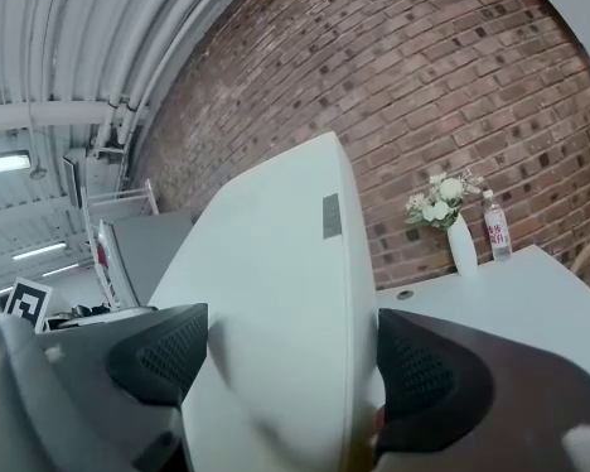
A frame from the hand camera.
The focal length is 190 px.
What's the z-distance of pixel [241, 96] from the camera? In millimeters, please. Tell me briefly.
Estimated at 813 mm.
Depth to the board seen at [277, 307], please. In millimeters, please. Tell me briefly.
The board seen at [277, 307] sits about 69 mm away.
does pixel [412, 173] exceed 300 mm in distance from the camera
Yes.
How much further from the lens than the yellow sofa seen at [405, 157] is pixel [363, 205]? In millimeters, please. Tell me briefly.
I can't tell, because I don't see any yellow sofa.
